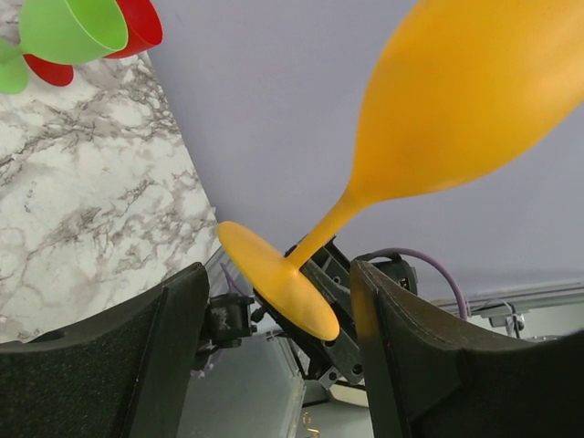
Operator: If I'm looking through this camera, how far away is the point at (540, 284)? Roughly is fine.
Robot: 81 centimeters
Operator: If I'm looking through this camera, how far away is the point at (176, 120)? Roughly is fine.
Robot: 81 centimeters
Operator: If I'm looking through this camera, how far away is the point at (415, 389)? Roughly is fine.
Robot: 7 centimeters
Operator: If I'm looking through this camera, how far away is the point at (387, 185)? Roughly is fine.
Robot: 15 centimeters
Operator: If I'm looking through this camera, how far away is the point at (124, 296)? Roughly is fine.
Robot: 54 centimeters
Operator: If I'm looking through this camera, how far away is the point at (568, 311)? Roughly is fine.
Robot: 80 centimeters
